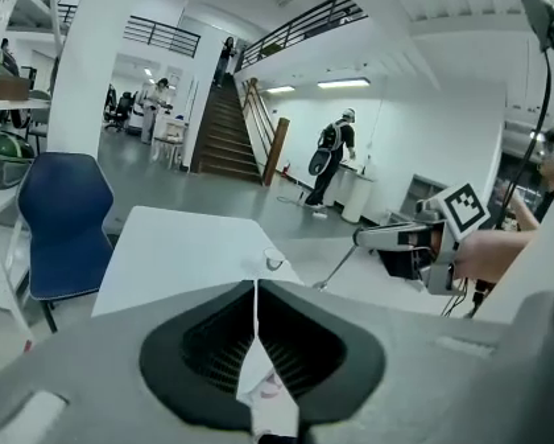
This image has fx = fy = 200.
Question: which one closer to camera, the cup seen at <272, 263> or the spot at pixel <400, 157>?
A) the spot at pixel <400, 157>
B) the cup seen at <272, 263>
Answer: B

Question: Find the distance between the cup seen at <272, 263> and the spot at pixel <379, 73>.
A) 2.04 m
B) 0.54 m
C) 1.05 m
D) 3.96 m
Answer: D

Question: From where this photo was taken, how far away is the spot at pixel <379, 73>?
A) 1.34 m
B) 2.79 m
Answer: B

Question: Q: distance between the spot at pixel <139, 136> and the spot at pixel <400, 157>?
A) 28.08 m
B) 12.88 m
C) 5.90 m
Answer: C

Question: Looking at this photo, what's the depth of the spot at pixel <139, 136>?
A) 4.21 m
B) 2.25 m
Answer: A

Question: depth from camera for the spot at pixel <118, 181>
A) 2.97 m
B) 4.65 m
C) 1.21 m
D) 1.90 m
Answer: D

Question: What distance separates the spot at pixel <265, 202> from the spot at pixel <272, 202>?
A) 0.06 m
B) 0.03 m
C) 0.02 m
D) 0.12 m
Answer: D

